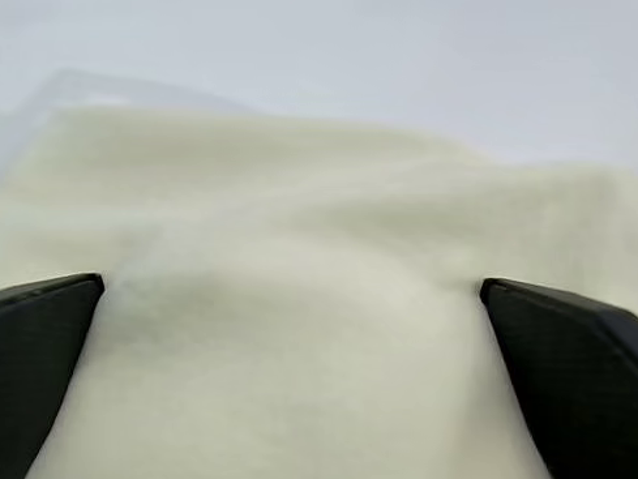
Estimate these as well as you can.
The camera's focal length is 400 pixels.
<question>What's the distance from my viewpoint to the spot at column 226, row 285? Measure in inches.</question>
<answer>3.3 inches.</answer>
<question>The spot at column 1, row 294 is how far from the spot at column 559, row 302? Measure in inches.</question>
<answer>4.0 inches.</answer>
<question>Ranking the spot at column 559, row 302 and the spot at column 296, row 238 by distance from the camera, which comes out farther?</question>
<answer>The spot at column 296, row 238.</answer>
<question>Find the depth of the spot at column 1, row 294. Measure in inches.</question>
<answer>2.7 inches.</answer>
<question>From where this photo was taken, how far away is the spot at column 228, row 276? Measure in inches.</question>
<answer>3.3 inches.</answer>
<question>Please tell me the depth of the spot at column 46, row 294 as seen from the camera. Measure in inches.</question>
<answer>2.8 inches.</answer>
